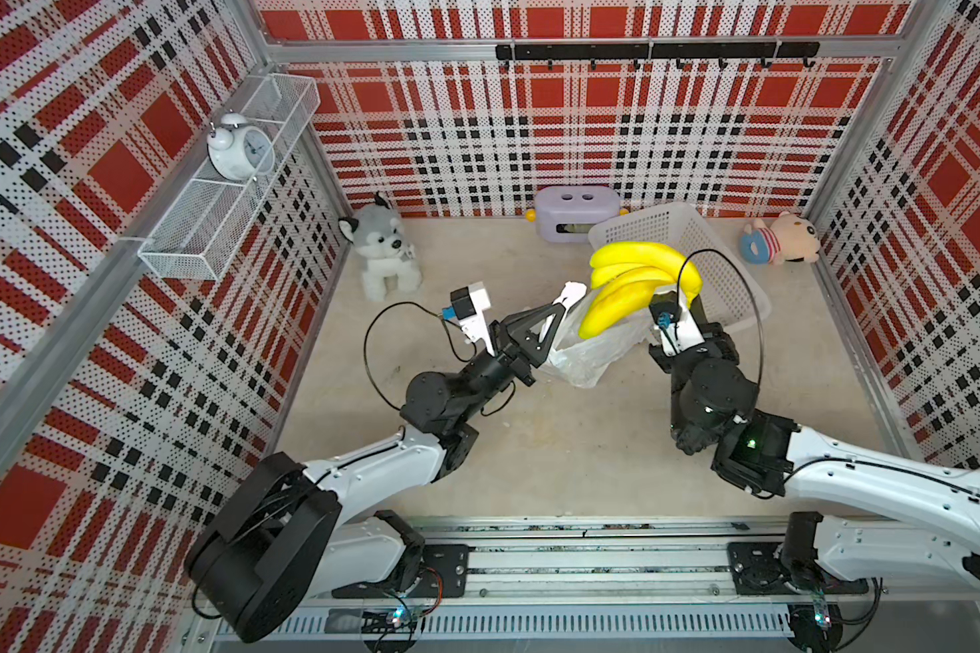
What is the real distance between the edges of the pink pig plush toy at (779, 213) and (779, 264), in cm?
13.0
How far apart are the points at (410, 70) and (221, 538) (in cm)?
82.8
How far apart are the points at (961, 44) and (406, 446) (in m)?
1.057
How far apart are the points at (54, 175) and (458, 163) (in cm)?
70.5
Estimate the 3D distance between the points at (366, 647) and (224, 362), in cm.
49.4
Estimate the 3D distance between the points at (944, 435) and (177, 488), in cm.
124.6
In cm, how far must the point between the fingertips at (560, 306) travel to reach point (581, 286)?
3.9
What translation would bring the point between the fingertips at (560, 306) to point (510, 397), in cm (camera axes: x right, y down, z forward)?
-7.0, 13.0, 3.0
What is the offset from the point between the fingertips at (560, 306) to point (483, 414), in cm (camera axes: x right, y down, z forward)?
-11.1, 15.8, 4.1
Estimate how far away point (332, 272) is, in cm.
119.2
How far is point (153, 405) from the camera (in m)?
0.674
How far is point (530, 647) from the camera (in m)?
0.692
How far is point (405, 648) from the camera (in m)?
0.689
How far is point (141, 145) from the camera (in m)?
0.660
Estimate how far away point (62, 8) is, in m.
0.560
